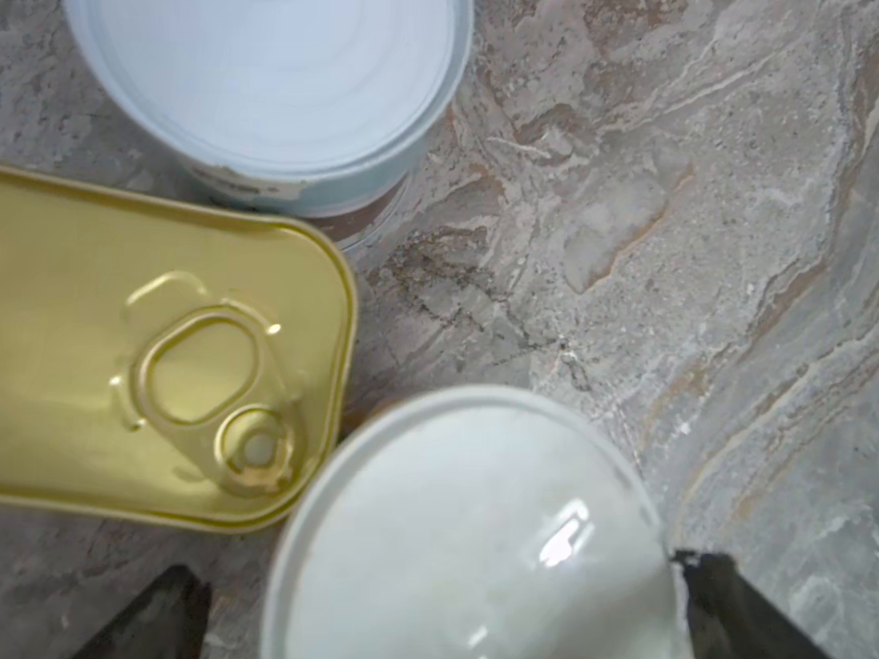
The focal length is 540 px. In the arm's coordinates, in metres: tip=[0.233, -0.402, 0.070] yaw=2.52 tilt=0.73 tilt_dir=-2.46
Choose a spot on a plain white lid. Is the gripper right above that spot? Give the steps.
Plain white lid: pixel (470, 597)
Going straight down, the gripper lands at: (436, 592)
Gap right in the picture ≈ 0.001 m
Gap up in the picture ≈ 0.003 m
Picture right, in the arm's axes = (cos(yaw), sin(yaw)) = (cos(2.52), sin(2.52)) = (-0.813, 0.582)
Picture up, in the arm's axes = (-sin(yaw), cos(yaw)) = (-0.582, -0.813)
Move = gap right · picture right + gap up · picture up = 0.001 · (-0.813, 0.582) + 0.003 · (-0.582, -0.813) = (-0.003, -0.002) m
New position = tip + move = (0.233, -0.402) + (-0.003, -0.002) = (0.230, -0.404) m
Distance to move = √((-0.003)² + (-0.002)²) = 0.004 m
Lined up (within 0.02 m)? 0.004 < 0.02, so yes
